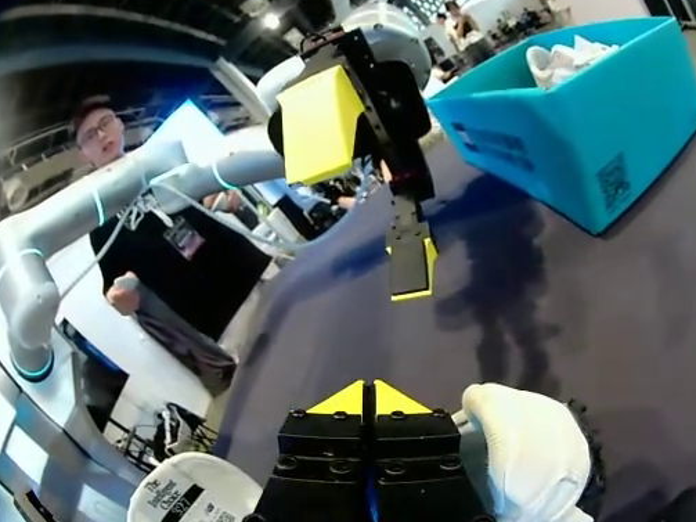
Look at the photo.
**How much further from the lens than the spot at pixel 407,391 is the spot at pixel 353,223? Answer in a sentence.**
It's 0.470 m farther away.

**Tell me which of the spot at pixel 599,299 and the spot at pixel 305,375 is more distant from the lens. Answer in a sentence.**
The more distant is the spot at pixel 305,375.

**Which would the camera see as farther away: the spot at pixel 240,255 or the spot at pixel 556,67? Answer in a sentence.**
The spot at pixel 240,255 is deeper.

**Is the spot at pixel 170,220 less than 0.5 m from the camera?**
no

**I'm wondering how far the spot at pixel 599,299 is from the spot at pixel 556,67. Tell me briefly.**
Just about 0.363 m.

**Estimate the real-world distance between the spot at pixel 407,391 and the spot at pixel 353,223. Answer in a sentence.**
They're about 0.517 m apart.

